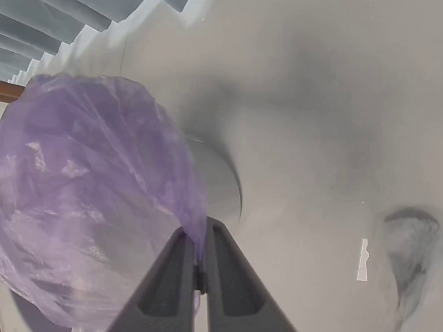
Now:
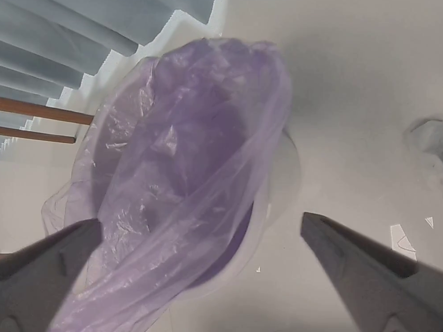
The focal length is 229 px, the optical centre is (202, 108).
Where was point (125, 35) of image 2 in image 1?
[95, 9]
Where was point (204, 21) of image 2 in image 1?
[179, 8]
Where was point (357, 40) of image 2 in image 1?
[358, 78]
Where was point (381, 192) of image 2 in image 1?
[325, 279]
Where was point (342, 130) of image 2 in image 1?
[303, 192]
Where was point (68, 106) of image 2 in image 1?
[48, 70]
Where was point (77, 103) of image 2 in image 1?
[56, 68]
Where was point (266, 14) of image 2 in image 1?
[253, 13]
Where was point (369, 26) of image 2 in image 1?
[379, 63]
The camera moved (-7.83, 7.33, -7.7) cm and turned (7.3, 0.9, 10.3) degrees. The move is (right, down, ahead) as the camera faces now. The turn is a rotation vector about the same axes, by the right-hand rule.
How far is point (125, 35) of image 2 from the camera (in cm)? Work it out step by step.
Same point in image 1: (95, 9)
Lens distortion: too large to triangulate
Depth ≈ 57.2 cm
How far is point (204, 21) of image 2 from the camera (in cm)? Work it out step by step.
Same point in image 1: (179, 8)
Lens distortion: too large to triangulate
Depth ≈ 48.9 cm
